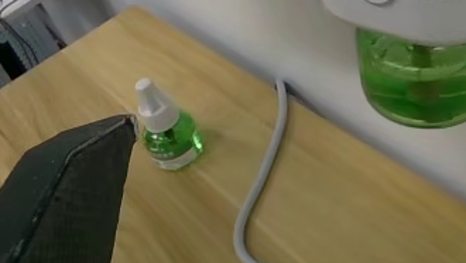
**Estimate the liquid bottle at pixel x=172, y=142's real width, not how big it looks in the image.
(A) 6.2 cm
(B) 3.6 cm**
B

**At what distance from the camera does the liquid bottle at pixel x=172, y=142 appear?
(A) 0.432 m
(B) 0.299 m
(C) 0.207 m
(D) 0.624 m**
A

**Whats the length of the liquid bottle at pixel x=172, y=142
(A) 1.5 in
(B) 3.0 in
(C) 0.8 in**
B

